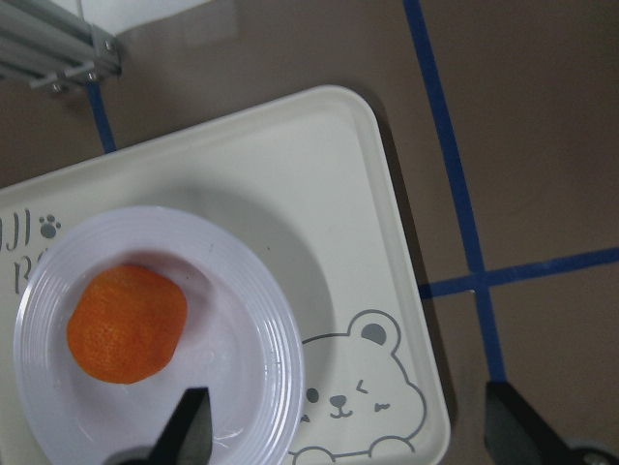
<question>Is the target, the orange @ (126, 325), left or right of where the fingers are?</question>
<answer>Left.</answer>
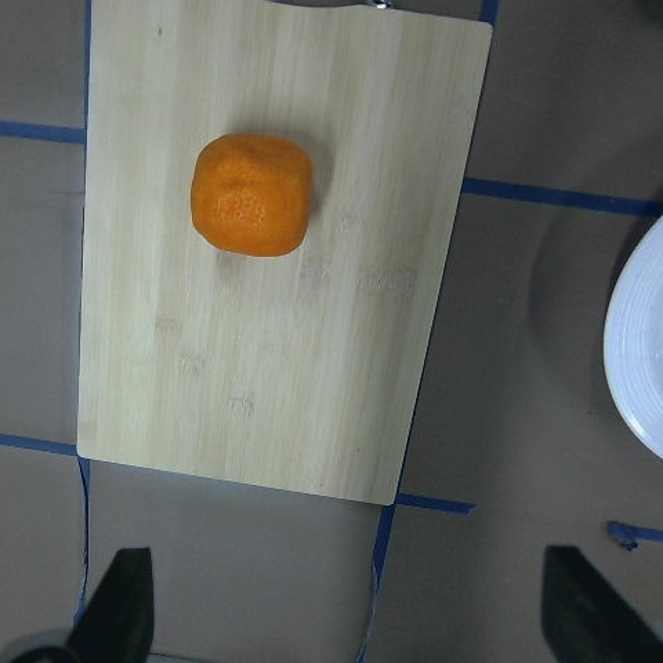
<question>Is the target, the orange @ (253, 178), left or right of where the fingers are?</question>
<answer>Left.</answer>
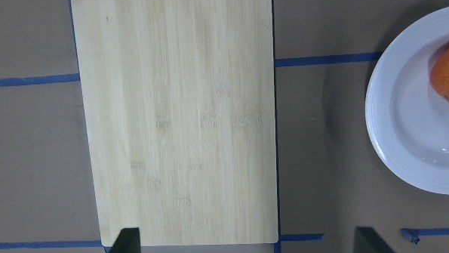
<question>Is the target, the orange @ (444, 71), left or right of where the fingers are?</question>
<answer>Right.</answer>
